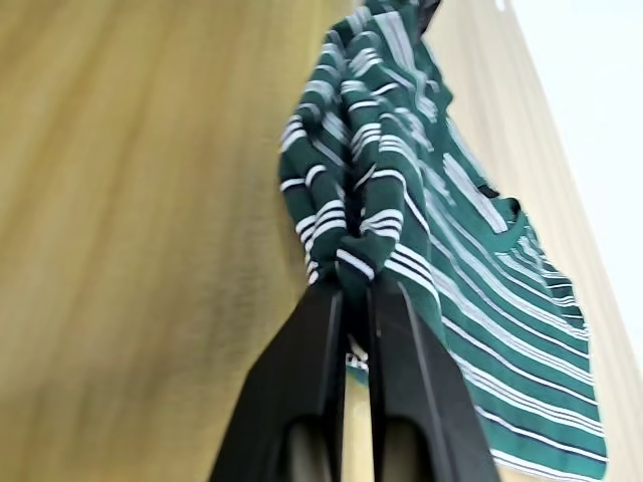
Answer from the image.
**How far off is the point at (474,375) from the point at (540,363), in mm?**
93

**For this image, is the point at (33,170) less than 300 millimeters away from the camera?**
yes

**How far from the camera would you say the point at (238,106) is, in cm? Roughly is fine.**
18

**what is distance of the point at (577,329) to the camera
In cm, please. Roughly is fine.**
31

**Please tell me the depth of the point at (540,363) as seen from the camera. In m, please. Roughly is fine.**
0.25

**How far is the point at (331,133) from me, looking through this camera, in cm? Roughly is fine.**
15

